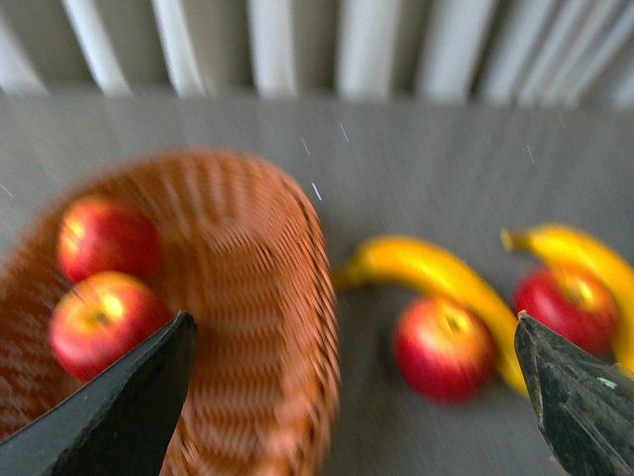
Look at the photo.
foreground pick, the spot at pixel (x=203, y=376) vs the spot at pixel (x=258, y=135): The spot at pixel (x=203, y=376)
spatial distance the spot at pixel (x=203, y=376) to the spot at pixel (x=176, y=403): 0.214 metres
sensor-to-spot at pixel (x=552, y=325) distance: 0.288 metres
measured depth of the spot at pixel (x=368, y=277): 0.363 metres
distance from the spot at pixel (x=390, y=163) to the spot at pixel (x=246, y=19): 0.323 metres
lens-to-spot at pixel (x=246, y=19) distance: 0.596 metres
